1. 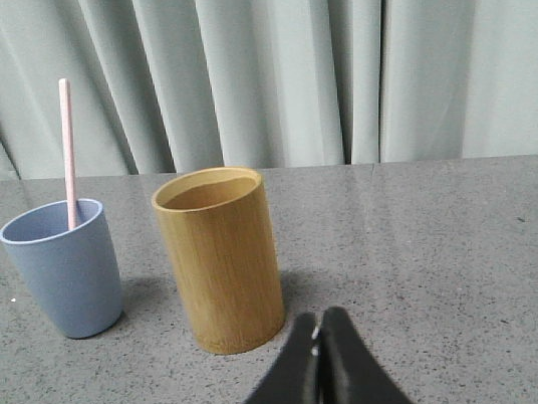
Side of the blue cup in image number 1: left.
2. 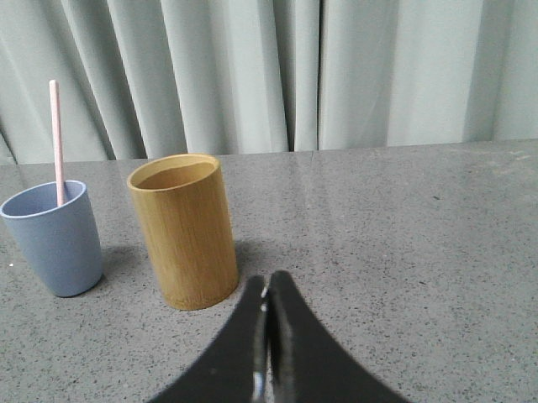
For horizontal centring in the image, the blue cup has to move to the right.
